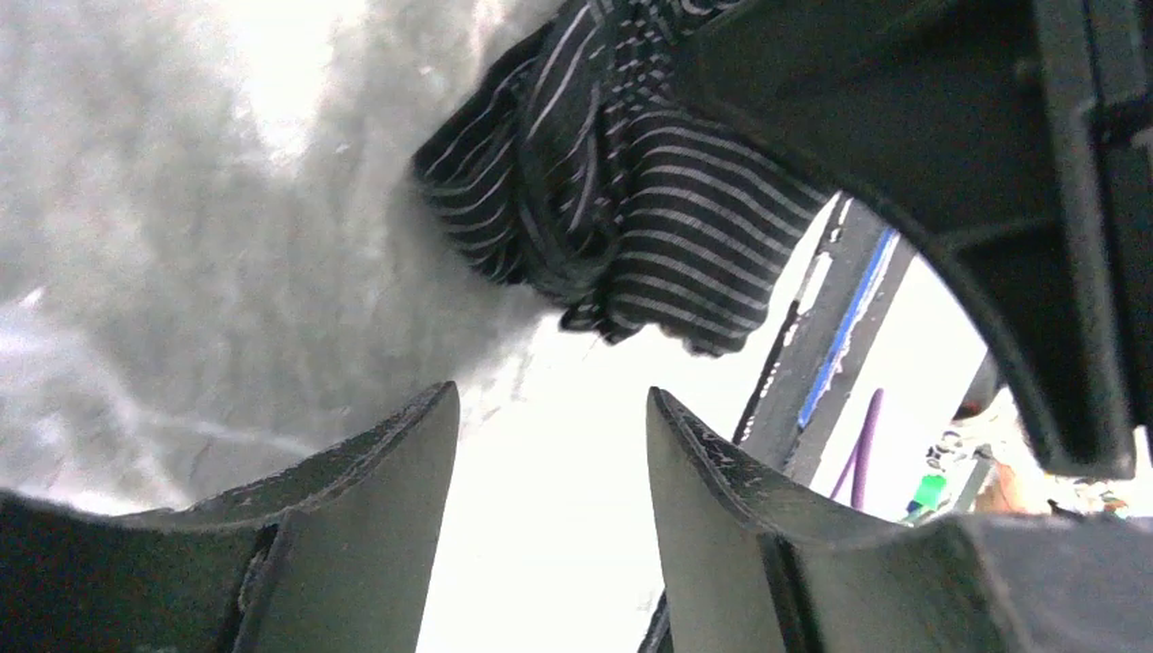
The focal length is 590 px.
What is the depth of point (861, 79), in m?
0.113
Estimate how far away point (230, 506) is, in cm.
7.2
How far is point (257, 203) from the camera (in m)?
0.105
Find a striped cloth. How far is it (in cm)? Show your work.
Position in the image: (607, 200)
Edge pixels: (508, 51), (772, 283)
Apparent size = √((772 - 508)² + (283 - 51)²) = 351 px
Actual size ≈ 8.4 cm
Depth = focal length · actual size / apparent size = 590 · 8.4 / 351 = 14.1 cm
